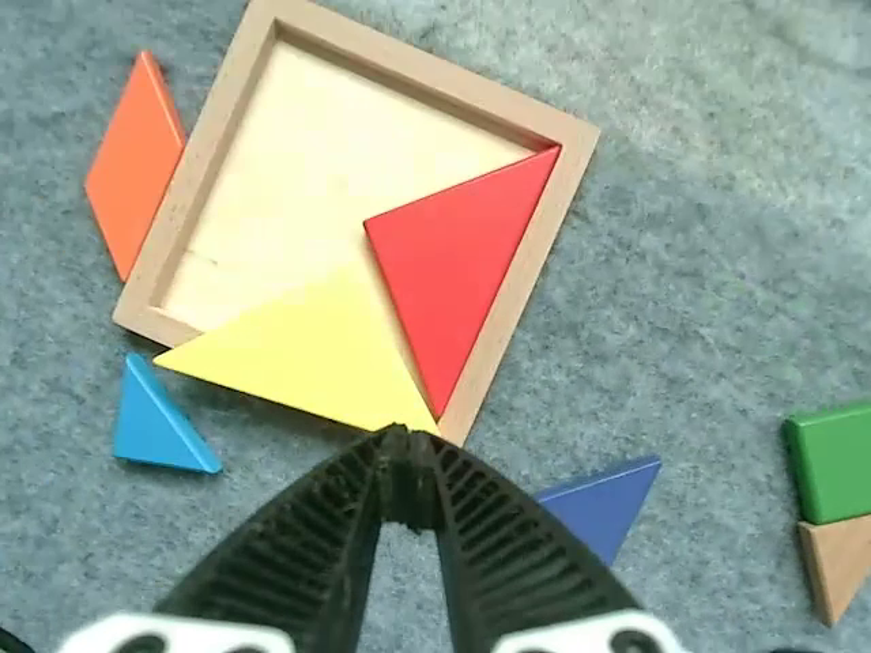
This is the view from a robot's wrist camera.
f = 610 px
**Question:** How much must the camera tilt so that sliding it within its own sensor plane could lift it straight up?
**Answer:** 89 degrees.

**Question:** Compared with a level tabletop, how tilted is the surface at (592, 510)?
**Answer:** 1 degree.

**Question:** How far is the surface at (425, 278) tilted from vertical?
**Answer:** 89 degrees.

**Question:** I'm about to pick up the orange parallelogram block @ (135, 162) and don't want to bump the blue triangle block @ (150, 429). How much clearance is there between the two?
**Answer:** 24 mm.

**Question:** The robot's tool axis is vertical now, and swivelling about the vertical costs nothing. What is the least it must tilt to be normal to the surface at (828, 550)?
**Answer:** 2 degrees.

